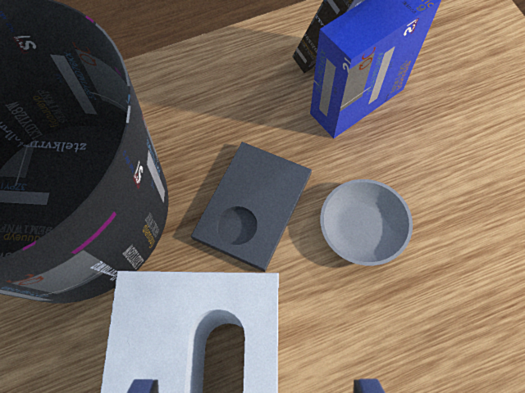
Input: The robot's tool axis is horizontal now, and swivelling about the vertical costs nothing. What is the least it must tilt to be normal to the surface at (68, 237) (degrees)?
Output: 4
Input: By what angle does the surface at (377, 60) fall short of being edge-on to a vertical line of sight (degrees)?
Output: 0
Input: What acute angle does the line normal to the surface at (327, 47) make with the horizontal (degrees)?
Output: 0
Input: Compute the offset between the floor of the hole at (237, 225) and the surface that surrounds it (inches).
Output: 0.3
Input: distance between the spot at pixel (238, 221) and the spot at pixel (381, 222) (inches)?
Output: 5.1
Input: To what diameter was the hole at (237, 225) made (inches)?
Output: 1.4
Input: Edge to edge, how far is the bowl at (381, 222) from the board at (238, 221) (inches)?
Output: 0.9
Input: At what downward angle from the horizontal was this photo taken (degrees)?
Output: 68
